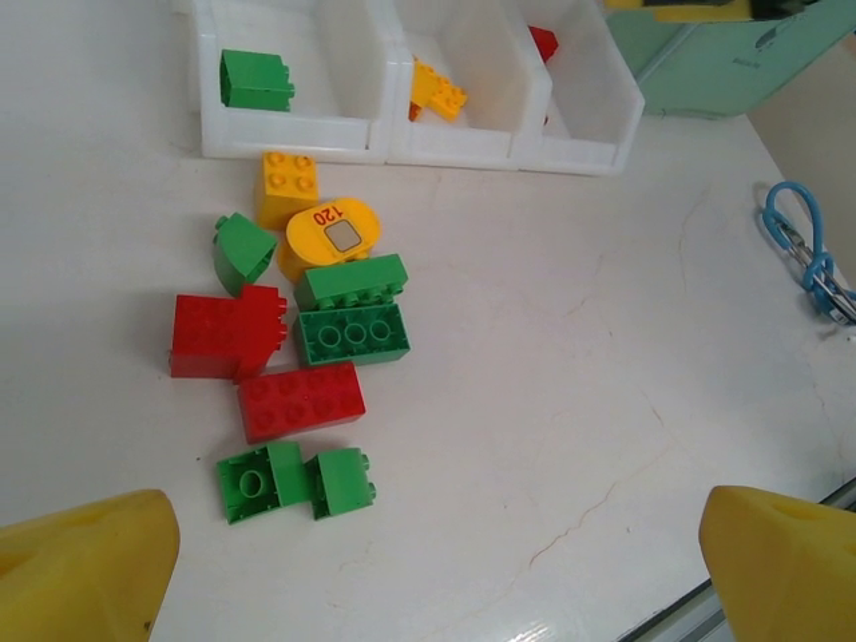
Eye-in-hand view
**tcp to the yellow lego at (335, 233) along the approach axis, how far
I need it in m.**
0.243 m ahead.

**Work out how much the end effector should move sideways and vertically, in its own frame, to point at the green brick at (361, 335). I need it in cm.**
It's 4.3 cm to the left and 7.2 cm down.

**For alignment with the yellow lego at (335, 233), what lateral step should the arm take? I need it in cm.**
6.0 cm to the left.

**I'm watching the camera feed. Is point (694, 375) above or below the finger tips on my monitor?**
Point (694, 375) appears above the finger tips in the image.

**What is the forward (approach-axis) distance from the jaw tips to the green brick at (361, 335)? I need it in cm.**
21.1 cm along the approach axis.

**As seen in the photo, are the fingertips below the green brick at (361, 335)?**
Yes.

